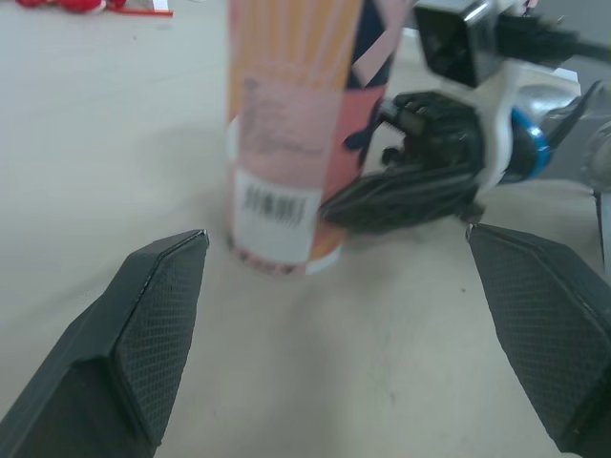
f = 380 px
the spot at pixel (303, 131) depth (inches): 5.4
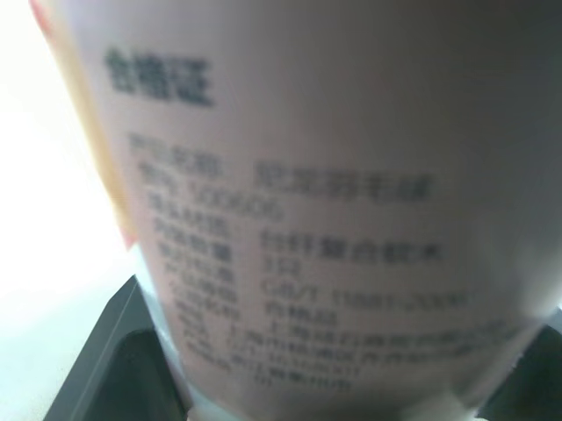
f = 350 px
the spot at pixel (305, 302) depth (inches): 2.0
